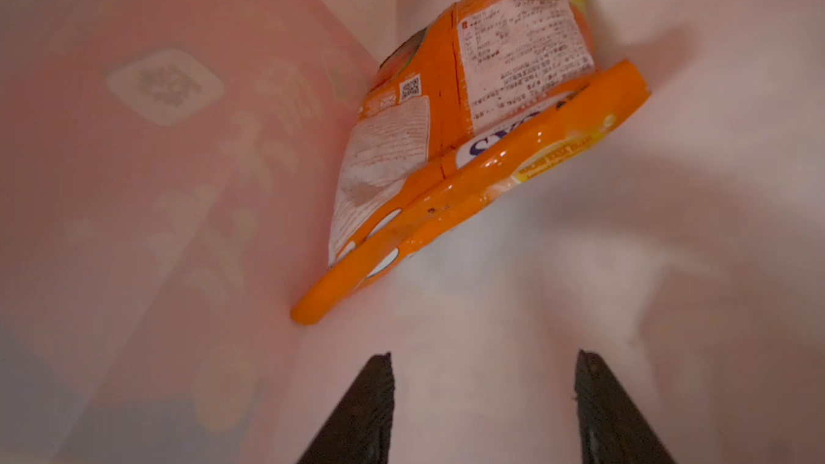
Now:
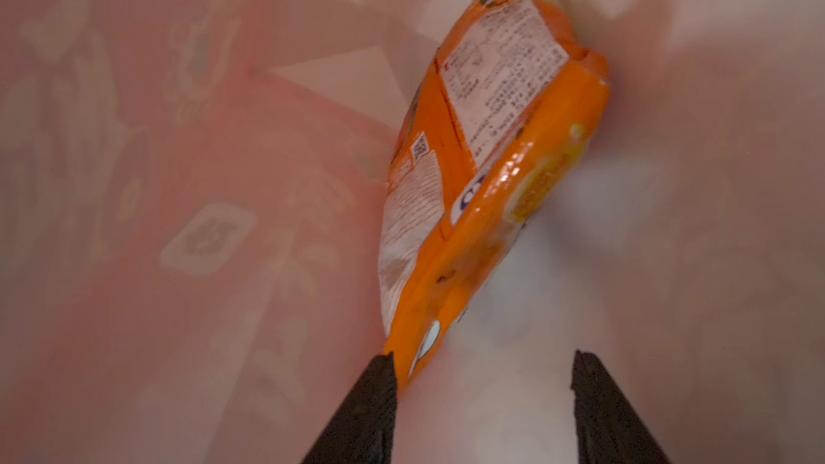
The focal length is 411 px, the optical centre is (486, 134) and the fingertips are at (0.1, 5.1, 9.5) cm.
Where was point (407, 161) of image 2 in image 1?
[391, 95]
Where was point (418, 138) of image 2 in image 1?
[411, 78]
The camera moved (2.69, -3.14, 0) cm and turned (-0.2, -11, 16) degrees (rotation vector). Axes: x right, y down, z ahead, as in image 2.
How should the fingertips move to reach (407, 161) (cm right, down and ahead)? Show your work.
Match in image 1: (391, 95)
Lens distortion: small
With the camera's turn undone = (391, 95) rotated by (0.2, 11, -16) degrees = (464, 111)
Parallax in x = 464 − 407 = 57 px
Pixels from centre = 464 − 486 = -22 px
Depth = (focal length × move right − pixels from centre × move ahead) / parallax = (411 × 2.69 − (-22) × 0) / 57 = (1105.59 − 0) / 57 = 1105.59 / 57 = 19.4 cm
Right of the camera = (x − centre x) × depth / focal length = (407 − 486) × 19.4 / 411 = -3.7 cm
Down from the camera = (y − centre y) × depth / focal length = (161 − 134) × 19.4 / 411 = 1.3 cm
From the fingertips = (right, down, depth) − fingertips = (-3.7, 1.3, 19.4) − (0.1, 5.1, 9.5) = (-3.8, -3.8, 9.9) cm
Between the fingers? no
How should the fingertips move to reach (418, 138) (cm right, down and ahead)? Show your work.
Match in image 1: (411, 78)
Lens distortion: small
With the camera's turn undone = (411, 78) rotated by (0.2, 11, -16) degrees = (477, 89)
Parallax in x = 477 − 418 = 59 px
Pixels from centre = 477 − 486 = -9 px
Depth = (focal length × move right − pixels from centre × move ahead) / parallax = (411 × 2.69 − (-9) × 0) / 59 = (1105.59 − 0) / 59 = 1105.59 / 59 = 18.7 cm
Right of the camera = (x − centre x) × depth / focal length = (418 − 486) × 18.7 / 411 = -3.1 cm
Down from the camera = (y − centre y) × depth / focal length = (138 − 134) × 18.7 / 411 = 0.2 cm
From the fingertips = (right, down, depth) − fingertips = (-3.1, 0.2, 18.7) − (0.1, 5.1, 9.5) = (-3.2, -4.9, 9.2) cm
Between the fingers? no
